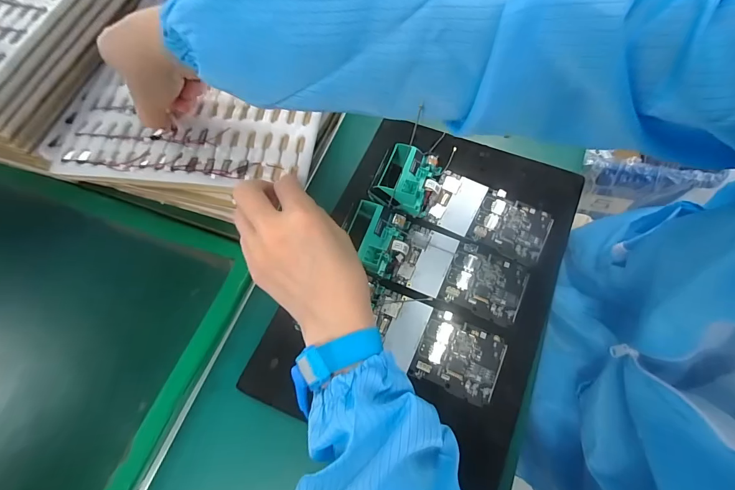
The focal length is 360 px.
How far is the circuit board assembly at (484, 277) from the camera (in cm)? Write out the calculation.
Edges: (345, 225), (521, 298)
Physical size ~ 18.8 cm
Apparent size = sqrt((521 - 345)**2 + (298 - 225)**2) = 191 px
Distance from the camera = focal length * physical size / apparent size = 360 * 18.8 / 191 = 35.4 cm
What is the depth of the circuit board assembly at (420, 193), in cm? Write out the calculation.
Edges: (381, 161), (549, 232)
Physical size ~ 19.2 cm
Apparent size = sqrt((549 - 381)**2 + (232 - 161)**2) = 182 px
Distance from the camera = focal length * physical size / apparent size = 360 * 19.2 / 182 = 38.0 cm
